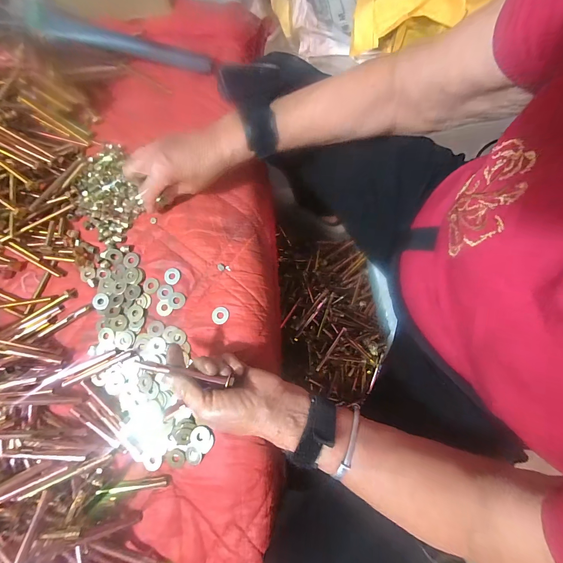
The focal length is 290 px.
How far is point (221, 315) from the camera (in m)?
0.362
